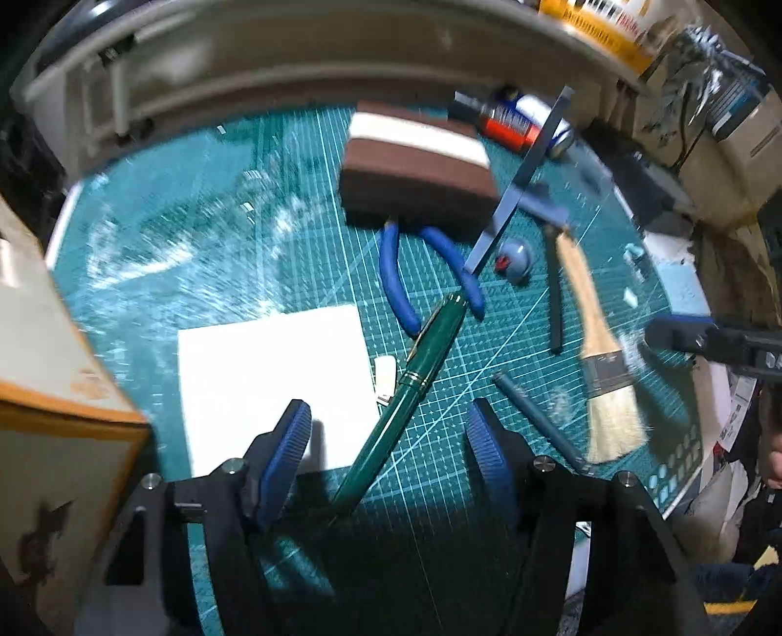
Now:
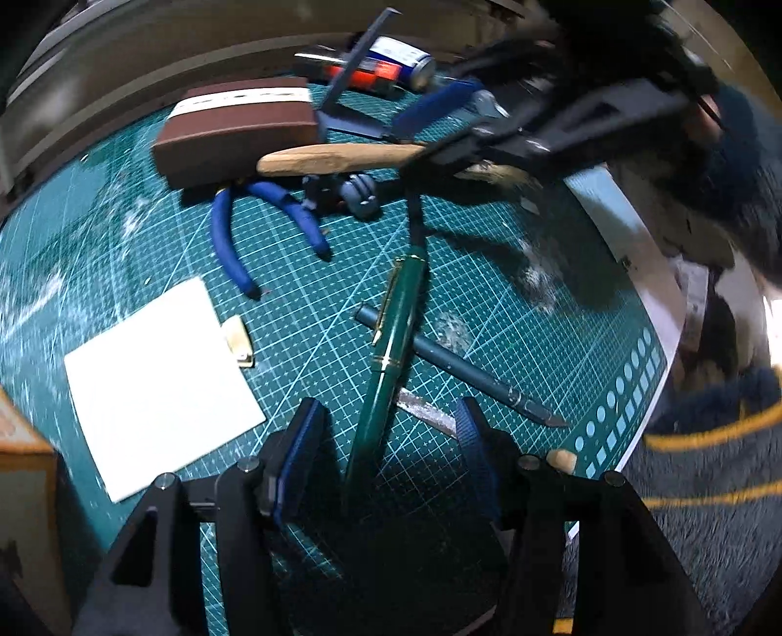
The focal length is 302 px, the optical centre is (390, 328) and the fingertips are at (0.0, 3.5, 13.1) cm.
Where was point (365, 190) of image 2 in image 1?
[523, 263]
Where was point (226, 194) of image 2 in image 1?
[396, 230]
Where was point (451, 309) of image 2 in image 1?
[564, 384]
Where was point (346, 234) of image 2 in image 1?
[496, 297]
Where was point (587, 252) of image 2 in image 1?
[665, 349]
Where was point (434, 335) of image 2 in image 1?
[547, 404]
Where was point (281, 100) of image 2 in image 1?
[464, 157]
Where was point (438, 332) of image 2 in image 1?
[550, 402]
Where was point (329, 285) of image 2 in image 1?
[478, 343]
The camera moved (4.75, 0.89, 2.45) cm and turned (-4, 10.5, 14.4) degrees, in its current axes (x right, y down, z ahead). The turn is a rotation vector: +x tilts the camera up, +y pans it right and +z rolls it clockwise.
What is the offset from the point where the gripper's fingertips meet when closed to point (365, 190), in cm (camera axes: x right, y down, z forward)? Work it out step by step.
In image 1: (523, 263)
Lens distortion: too large to triangulate
Depth by eye ≈ 14.9 cm
Right of the camera ≈ -1.3 cm
Down from the camera ≈ -7.4 cm
From the fingertips = (right, down, depth) − fingertips = (-1.3, -7.4, 14.9) − (0.0, 3.5, 13.1) = (-1.3, -10.9, 1.8) cm
Between the fingers? no
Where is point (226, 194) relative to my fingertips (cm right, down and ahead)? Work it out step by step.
In image 1: (396, 230)
Lens distortion: too large to triangulate
Depth by eye ≈ 13.6 cm
Right of the camera ≈ -9.0 cm
Down from the camera ≈ -7.3 cm
From the fingertips = (right, down, depth) − fingertips = (-9.0, -7.3, 13.6) − (0.0, 3.5, 13.1) = (-9.0, -10.8, 0.5) cm
Between the fingers? no
